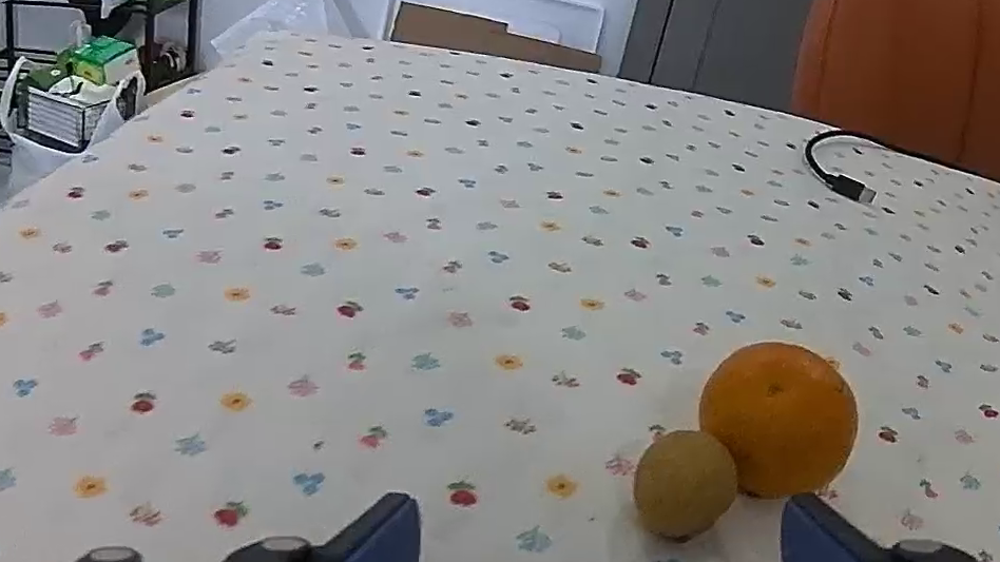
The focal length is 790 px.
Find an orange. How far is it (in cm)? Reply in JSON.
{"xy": [780, 405], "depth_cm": 19.3}
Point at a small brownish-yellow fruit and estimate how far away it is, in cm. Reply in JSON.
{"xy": [686, 476], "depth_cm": 18.2}
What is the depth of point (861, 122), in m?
0.576
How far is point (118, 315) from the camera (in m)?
0.201
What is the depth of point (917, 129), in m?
0.634
